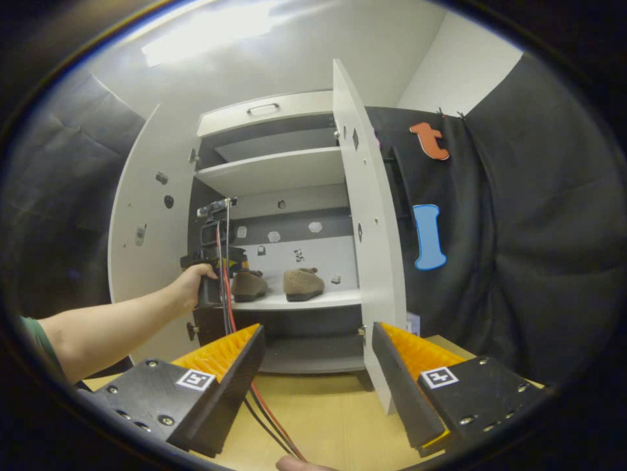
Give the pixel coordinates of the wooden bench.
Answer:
(322, 413)

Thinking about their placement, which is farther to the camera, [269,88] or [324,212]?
[269,88]

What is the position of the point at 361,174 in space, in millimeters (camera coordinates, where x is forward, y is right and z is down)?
(324, 78, -113)

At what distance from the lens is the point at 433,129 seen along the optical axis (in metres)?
0.877

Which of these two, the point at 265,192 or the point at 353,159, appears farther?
the point at 265,192

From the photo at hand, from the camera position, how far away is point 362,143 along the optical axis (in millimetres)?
280

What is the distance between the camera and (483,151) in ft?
2.534

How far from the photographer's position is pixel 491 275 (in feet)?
2.482

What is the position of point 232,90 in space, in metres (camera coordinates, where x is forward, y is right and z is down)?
(1.433, -0.783, -1.570)

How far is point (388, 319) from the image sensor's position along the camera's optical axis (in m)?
0.228

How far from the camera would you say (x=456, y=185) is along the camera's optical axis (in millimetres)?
824

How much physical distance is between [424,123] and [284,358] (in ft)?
4.443

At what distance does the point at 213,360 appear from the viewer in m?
0.085

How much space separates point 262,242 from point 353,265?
36.2 centimetres

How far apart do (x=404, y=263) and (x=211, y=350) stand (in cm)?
84.6

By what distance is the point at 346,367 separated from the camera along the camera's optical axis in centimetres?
39.9

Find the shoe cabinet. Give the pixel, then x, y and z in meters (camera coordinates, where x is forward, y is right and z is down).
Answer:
(264, 176), at (0.700, -0.172, -0.234)

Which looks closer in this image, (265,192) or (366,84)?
(265,192)

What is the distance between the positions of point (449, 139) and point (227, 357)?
128.3 cm
